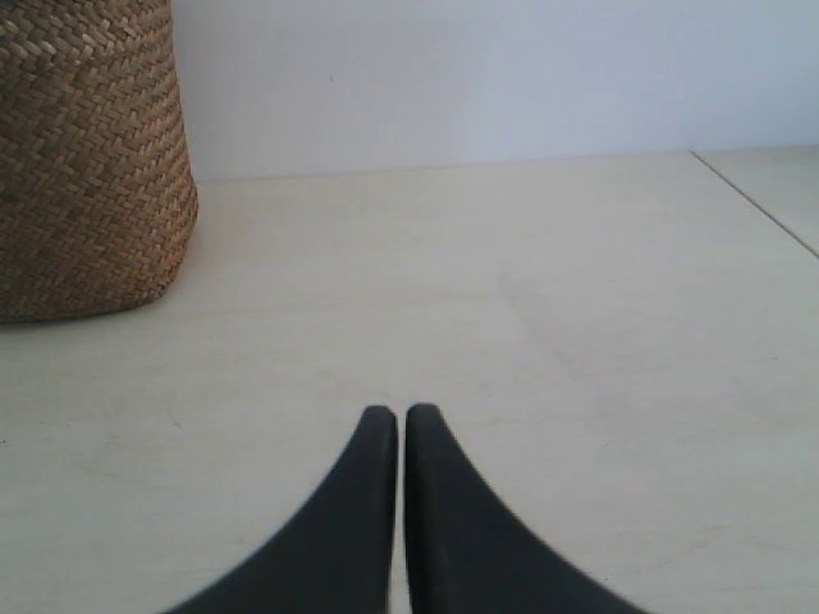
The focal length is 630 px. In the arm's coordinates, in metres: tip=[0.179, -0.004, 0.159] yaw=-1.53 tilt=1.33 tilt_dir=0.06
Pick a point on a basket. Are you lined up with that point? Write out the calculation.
Basket: at (88, 155)
Spot straight below the gripper: below the picture
Offset right in the picture: about -0.205 m
Offset up in the picture: about 0.304 m
Picture right, in the arm's axes = (cos(yaw), sin(yaw)) = (cos(-1.53), sin(-1.53)) = (0.041, -0.999)
Picture up, in the arm's axes = (-sin(yaw), cos(yaw)) = (0.999, 0.041)
Move = offset right * picture right + offset up * picture up = -0.205 * (0.041, -0.999) + 0.304 * (0.999, 0.041) = (0.295, 0.217) m
New position = tip + move = (0.179, -0.004) + (0.295, 0.217) = (0.474, 0.213) m
Length of the move = sqrt(0.295^2 + 0.217^2) = 0.366 m
Lined up (within 0.02 m)? 0.366 >= 0.02, so no
